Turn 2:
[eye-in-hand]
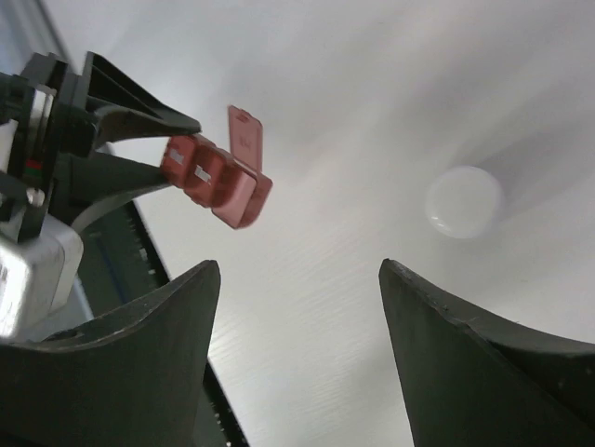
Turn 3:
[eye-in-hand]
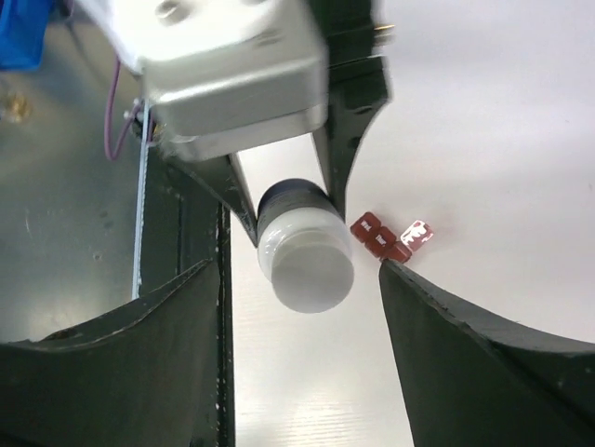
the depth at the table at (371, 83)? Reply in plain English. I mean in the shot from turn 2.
Measured from the camera, the table at (371, 83) is 335 mm away.
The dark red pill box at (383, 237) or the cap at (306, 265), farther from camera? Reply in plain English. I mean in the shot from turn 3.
Of the dark red pill box at (383, 237) and the cap at (306, 265), the one farther from the camera is the dark red pill box.
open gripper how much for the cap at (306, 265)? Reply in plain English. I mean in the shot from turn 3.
A grasp on the cap at (306, 265) requires a jaw opening of about 38 mm.
